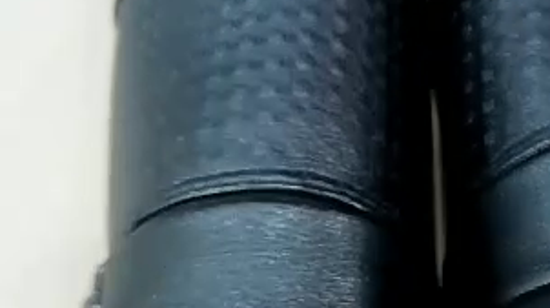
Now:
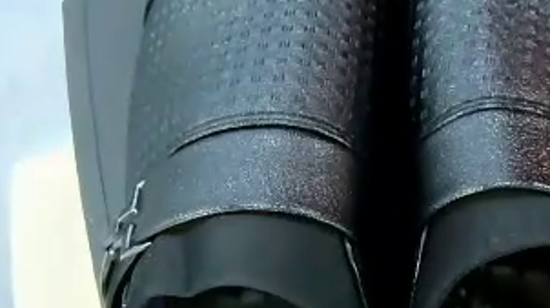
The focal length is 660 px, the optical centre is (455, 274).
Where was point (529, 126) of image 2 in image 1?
moved
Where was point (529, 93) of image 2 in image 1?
moved
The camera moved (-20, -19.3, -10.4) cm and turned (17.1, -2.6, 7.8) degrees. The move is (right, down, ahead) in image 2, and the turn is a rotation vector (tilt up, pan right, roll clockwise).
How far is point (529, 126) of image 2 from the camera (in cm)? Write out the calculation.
Match in image 1: it moved, so can't triangulate
Depth ≈ 14.6 cm
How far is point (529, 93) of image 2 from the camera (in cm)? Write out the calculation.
Match in image 1: it moved, so can't triangulate
Depth ≈ 15.2 cm
